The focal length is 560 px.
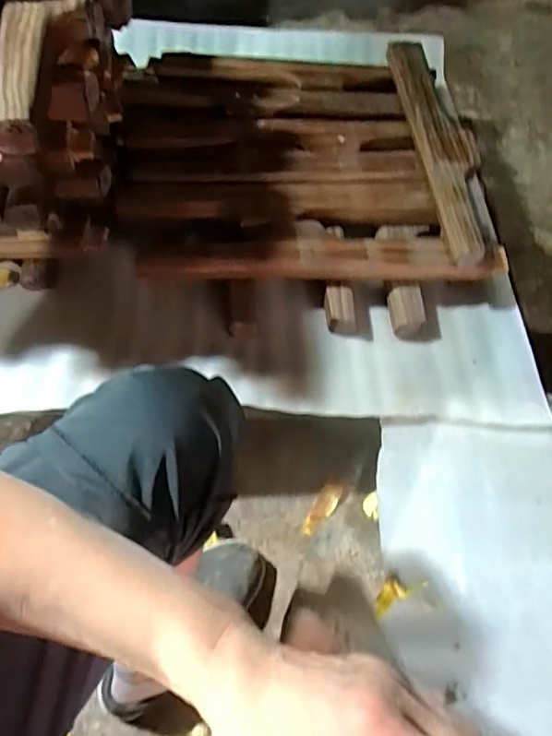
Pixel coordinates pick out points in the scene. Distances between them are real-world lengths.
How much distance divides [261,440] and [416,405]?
258mm

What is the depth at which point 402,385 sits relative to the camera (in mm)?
778

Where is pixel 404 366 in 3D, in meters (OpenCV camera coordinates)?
(0.185, -0.002, 0.802)

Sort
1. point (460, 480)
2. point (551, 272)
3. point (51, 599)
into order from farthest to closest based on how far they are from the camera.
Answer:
point (551, 272) → point (460, 480) → point (51, 599)

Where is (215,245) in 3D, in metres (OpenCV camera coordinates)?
(-0.087, -0.176, 0.807)

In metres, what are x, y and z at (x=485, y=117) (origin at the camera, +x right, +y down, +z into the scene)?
(0.552, -0.662, 1.478)

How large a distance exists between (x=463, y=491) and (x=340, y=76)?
809 millimetres

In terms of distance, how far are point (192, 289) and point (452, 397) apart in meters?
0.40

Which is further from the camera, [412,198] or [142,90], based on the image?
[142,90]

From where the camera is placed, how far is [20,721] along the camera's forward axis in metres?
0.36

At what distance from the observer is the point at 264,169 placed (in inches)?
34.96

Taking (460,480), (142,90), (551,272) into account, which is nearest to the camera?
(460,480)

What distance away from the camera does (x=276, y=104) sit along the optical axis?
1.00 m

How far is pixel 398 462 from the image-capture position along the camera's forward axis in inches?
29.24

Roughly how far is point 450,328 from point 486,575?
1.178ft

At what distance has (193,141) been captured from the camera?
974mm

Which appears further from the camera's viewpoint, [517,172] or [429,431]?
[517,172]

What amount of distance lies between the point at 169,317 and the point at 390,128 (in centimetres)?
53.0

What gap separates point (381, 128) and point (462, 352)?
0.45m

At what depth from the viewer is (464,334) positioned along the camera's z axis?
33.46 inches

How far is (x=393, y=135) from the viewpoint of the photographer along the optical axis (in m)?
0.98

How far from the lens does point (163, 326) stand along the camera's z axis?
2.762ft

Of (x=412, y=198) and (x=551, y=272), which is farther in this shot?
(x=551, y=272)
